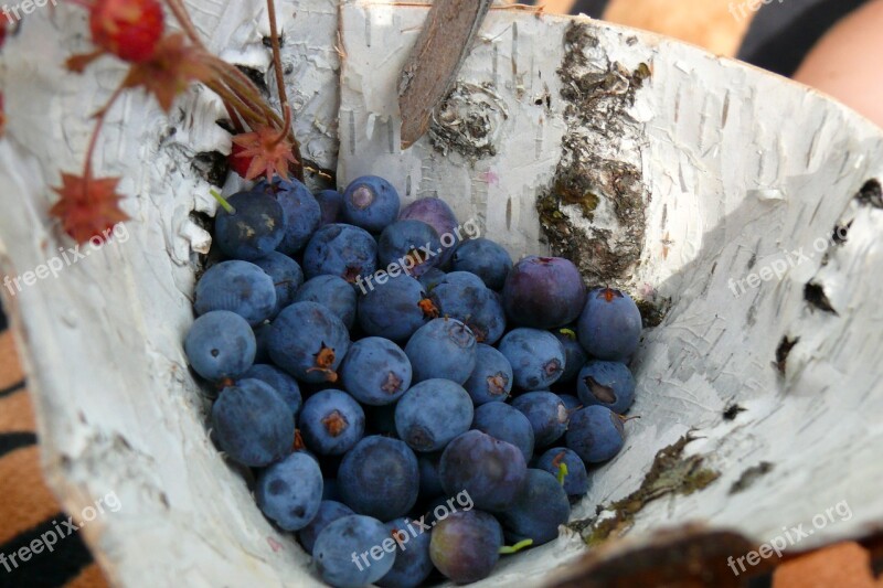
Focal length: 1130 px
The blueberry located at (253,424) is approximately 0.010 meters in width.
To fit around the purple berry located at (482,470), the fingers should spread 0.010 meters.
Judging by eye, the blueberry located at (253,424) is 0.131 meters from the camera.
The z-distance from the camera to the purple berry located at (482,470) is 0.138 meters.
